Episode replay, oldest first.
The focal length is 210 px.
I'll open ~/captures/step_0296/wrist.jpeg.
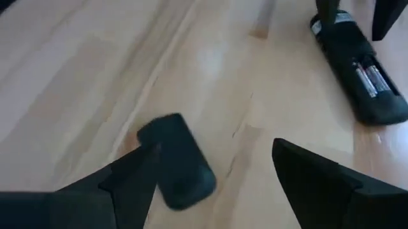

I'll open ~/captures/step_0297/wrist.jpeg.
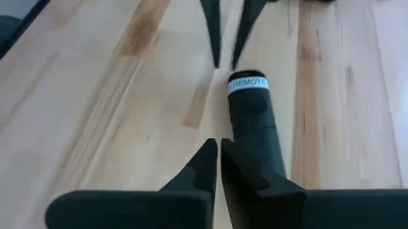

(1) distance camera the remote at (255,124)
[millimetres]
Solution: 195 mm
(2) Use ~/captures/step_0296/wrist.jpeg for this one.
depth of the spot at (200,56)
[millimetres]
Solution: 222 mm
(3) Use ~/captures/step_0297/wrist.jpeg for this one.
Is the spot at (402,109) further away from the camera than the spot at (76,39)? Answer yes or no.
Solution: no
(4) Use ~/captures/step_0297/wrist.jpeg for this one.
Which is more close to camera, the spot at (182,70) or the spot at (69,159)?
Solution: the spot at (69,159)
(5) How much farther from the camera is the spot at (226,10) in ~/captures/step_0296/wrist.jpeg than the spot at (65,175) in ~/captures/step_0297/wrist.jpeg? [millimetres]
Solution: 46 mm
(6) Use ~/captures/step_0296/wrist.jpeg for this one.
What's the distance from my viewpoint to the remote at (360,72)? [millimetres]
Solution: 196 mm
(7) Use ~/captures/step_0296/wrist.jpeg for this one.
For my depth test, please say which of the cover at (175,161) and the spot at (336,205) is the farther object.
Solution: the cover at (175,161)
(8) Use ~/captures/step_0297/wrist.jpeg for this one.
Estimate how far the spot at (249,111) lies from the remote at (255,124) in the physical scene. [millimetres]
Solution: 14 mm
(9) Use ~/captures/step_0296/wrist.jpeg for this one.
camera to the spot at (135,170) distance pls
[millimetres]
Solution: 73 mm
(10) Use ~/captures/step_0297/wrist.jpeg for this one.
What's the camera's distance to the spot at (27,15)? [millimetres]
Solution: 330 mm
